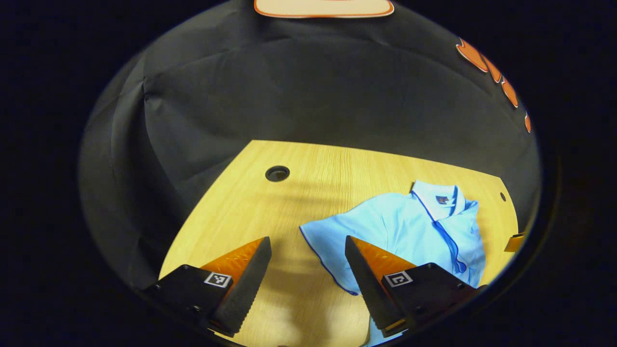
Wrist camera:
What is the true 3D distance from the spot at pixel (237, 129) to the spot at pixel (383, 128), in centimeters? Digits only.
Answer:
38.5
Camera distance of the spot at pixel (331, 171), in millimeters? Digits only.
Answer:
340
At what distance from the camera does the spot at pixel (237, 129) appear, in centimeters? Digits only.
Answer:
37.9
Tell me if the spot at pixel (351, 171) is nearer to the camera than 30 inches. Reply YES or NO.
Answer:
YES
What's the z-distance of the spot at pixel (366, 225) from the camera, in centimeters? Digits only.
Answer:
23.9
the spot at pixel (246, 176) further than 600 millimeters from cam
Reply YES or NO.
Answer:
NO
